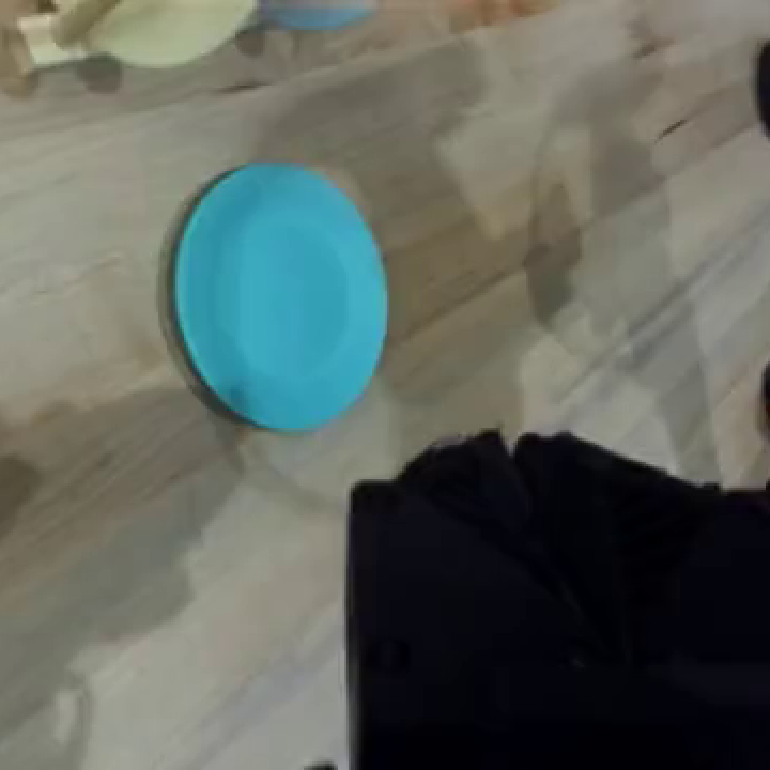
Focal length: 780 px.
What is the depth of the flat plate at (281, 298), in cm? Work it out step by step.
True span: about 11.4 cm
Edge pixels: (273, 163), (273, 430)
Span in the image = 430 - 163 = 267 px
Distance = focal length * true span / span in the image = 780 * 11.4 / 267 = 33.3 cm
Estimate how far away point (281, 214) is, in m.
0.335
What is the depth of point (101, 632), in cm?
28.5
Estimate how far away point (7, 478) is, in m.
0.263
